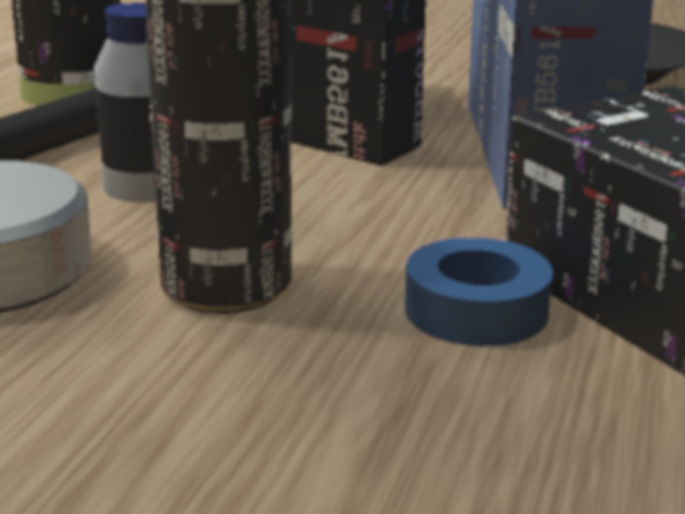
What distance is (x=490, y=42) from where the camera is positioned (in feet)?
1.901

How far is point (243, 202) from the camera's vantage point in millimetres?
420

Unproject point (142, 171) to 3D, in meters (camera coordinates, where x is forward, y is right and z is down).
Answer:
(0.537, -0.095, -0.041)

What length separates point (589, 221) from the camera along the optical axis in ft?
1.400

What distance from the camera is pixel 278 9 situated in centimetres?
40.1

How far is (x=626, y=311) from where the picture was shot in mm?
420

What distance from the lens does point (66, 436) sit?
0.368 meters

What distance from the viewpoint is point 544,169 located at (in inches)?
17.44

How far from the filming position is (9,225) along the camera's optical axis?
432 mm

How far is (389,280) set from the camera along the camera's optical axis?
1.542 feet
